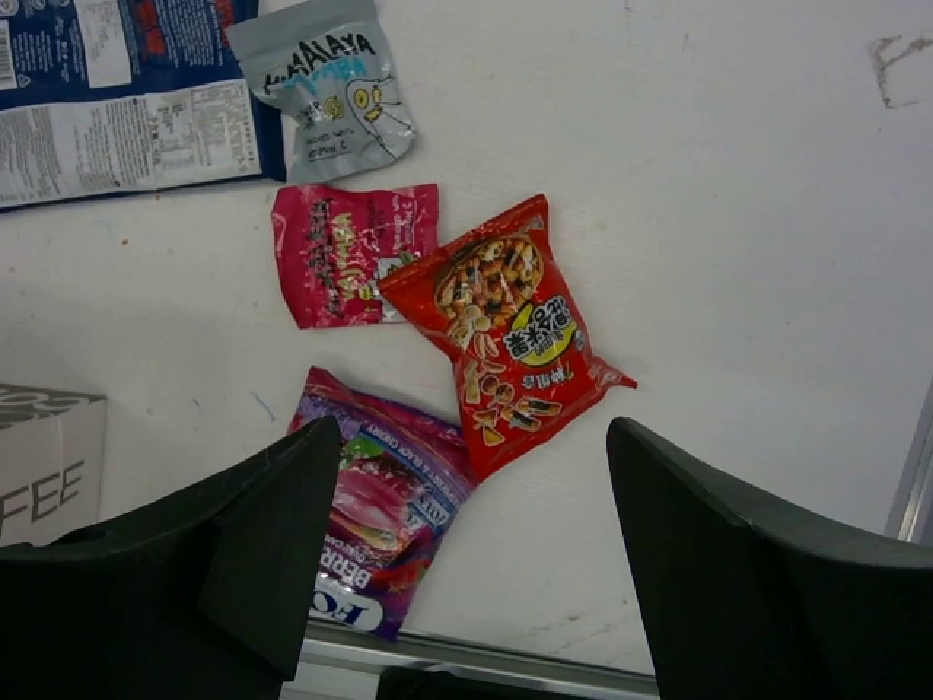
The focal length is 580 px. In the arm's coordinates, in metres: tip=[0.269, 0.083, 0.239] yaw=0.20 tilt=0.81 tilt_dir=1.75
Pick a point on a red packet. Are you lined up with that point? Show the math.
Red packet: pixel (510, 334)
Spot straight below the gripper: (469, 367)
Offset right in the image ≈ 0.024 m
Offset up in the image ≈ 0.020 m
Image right, in the arm's axes = (cos(yaw), sin(yaw)) = (cos(0.20), sin(0.20)) = (0.980, 0.199)
Image up, in the arm's axes = (-sin(yaw), cos(yaw)) = (-0.199, 0.980)
Move = offset right × image right + offset up × image up = 0.024 × (0.980, 0.199) + 0.020 × (-0.199, 0.980) = (0.020, 0.024) m
Target = tip + move = (0.269, 0.083) + (0.020, 0.024) = (0.289, 0.107) m
Distance to move = √(0.020² + 0.024²) = 0.031 m
Lined up (within 0.02 m)? 0.031 ≥ 0.02, so no
